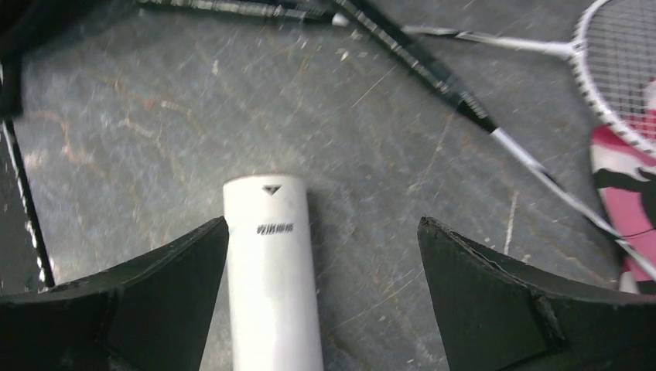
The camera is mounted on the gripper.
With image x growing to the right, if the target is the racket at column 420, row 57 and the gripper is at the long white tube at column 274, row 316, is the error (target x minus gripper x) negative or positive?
positive
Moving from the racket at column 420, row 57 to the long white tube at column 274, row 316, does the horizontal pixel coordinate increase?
no
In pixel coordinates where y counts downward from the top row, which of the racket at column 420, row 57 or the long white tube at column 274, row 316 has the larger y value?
the long white tube
